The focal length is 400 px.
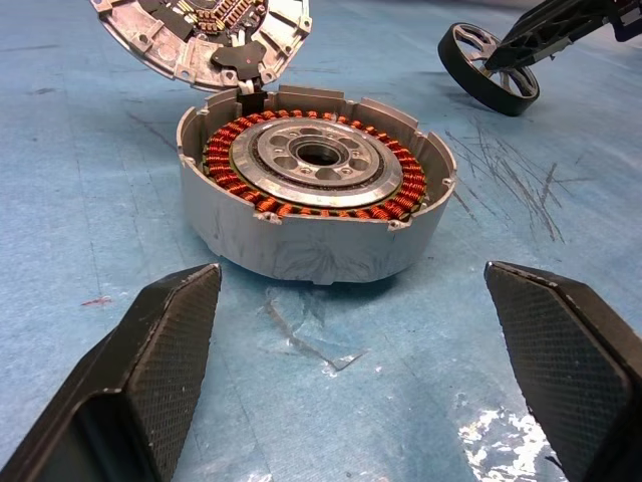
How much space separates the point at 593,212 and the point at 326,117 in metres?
0.150

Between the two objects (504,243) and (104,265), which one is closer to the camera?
(104,265)

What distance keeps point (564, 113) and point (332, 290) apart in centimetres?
29.4

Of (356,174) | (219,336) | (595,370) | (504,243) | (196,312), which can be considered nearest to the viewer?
(595,370)

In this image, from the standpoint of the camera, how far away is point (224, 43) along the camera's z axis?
160 millimetres

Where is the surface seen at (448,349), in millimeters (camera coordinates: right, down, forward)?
(41, 33, 122)

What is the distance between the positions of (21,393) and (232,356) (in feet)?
0.161

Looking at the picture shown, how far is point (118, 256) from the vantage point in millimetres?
128

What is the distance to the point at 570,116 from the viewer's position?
1.030ft

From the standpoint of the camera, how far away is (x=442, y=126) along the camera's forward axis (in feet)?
0.826

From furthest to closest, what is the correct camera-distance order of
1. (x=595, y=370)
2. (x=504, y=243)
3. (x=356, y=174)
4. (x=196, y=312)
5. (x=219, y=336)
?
1. (x=504, y=243)
2. (x=356, y=174)
3. (x=219, y=336)
4. (x=196, y=312)
5. (x=595, y=370)

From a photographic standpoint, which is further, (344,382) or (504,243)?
(504,243)

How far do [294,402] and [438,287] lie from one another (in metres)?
0.068

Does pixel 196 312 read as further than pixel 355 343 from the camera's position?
No

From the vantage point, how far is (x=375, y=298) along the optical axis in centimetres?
13.3

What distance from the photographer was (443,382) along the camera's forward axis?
113 millimetres

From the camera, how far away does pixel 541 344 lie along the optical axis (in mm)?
80

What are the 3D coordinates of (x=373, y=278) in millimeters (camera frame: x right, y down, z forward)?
(17, 11, 124)

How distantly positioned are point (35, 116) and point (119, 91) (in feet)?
0.152

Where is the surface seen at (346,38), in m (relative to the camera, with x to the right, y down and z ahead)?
(0.028, -0.201, 0.383)

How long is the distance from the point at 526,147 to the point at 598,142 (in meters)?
0.077

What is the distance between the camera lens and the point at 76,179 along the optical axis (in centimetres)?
15.3

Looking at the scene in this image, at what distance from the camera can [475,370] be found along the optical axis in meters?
0.118
